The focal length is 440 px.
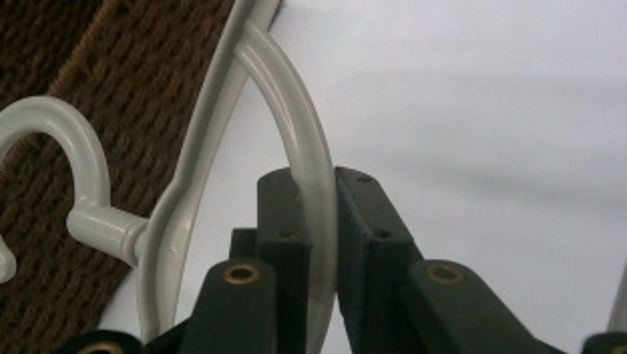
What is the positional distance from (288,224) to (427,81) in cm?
22.3

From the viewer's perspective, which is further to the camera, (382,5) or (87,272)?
(382,5)

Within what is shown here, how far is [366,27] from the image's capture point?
1.062 feet

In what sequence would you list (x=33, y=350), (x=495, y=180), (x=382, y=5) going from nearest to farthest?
(x=495, y=180)
(x=33, y=350)
(x=382, y=5)

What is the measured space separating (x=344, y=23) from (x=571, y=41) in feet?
0.488

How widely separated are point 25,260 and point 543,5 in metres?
0.346

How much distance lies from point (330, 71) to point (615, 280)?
0.681 feet

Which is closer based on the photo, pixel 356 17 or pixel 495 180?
pixel 495 180

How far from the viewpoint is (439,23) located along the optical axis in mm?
298

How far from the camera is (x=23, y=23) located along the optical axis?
42.3 cm

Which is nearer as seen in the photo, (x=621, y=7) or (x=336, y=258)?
(x=336, y=258)

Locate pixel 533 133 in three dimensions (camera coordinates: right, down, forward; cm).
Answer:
(11.4, -2.2, 23.8)

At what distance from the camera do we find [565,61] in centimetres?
24.9

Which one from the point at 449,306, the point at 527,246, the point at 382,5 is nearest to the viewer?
the point at 449,306

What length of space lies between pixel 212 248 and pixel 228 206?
31mm

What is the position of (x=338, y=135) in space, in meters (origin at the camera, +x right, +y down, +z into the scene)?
(0.016, -0.027, 0.290)

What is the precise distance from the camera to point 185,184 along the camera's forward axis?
0.327 ft

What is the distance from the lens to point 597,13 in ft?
0.836

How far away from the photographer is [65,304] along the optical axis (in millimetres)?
276

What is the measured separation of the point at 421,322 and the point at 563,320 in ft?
0.535

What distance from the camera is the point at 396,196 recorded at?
254 mm

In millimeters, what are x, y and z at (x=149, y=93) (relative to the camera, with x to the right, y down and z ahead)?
(-112, -57, 289)

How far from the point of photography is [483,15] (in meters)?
0.286
